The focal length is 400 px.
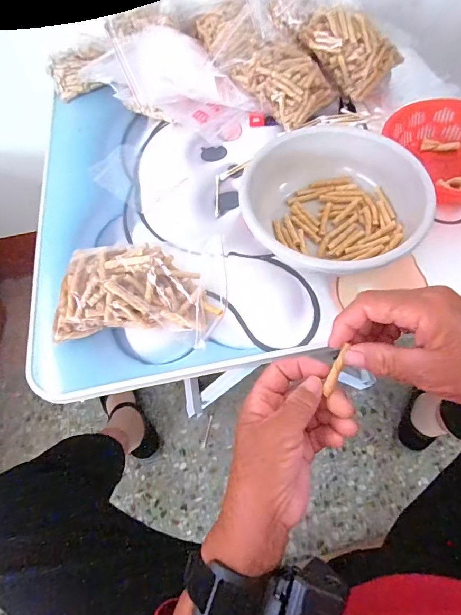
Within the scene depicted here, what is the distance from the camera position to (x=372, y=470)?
814mm

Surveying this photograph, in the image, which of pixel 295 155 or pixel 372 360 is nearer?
pixel 372 360

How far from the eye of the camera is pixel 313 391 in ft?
0.961

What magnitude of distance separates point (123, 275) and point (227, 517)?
24.0 centimetres

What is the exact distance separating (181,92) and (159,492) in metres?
0.736

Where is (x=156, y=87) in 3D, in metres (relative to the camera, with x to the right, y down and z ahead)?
(-0.102, -0.302, 0.545)

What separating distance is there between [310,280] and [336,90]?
314mm

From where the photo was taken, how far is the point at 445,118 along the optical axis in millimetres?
501

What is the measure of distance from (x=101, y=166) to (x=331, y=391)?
45.2 centimetres

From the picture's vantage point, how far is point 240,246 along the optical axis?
457 mm

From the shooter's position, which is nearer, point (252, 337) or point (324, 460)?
point (252, 337)

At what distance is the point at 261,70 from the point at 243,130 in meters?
0.077

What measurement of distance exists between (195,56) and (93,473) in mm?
635

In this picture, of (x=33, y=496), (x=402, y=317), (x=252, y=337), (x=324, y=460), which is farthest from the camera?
(x=324, y=460)

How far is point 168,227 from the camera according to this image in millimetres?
482

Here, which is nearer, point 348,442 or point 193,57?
point 193,57

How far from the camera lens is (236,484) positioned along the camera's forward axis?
0.265 metres

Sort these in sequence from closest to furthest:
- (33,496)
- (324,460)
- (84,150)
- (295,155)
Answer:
(295,155) < (33,496) < (84,150) < (324,460)

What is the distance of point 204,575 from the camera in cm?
24.9

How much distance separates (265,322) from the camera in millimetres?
414

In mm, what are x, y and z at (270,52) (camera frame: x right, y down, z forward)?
(54, -347, 540)

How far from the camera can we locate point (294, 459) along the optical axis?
0.268 meters

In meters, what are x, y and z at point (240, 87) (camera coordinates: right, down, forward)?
(0.015, -0.311, 0.560)
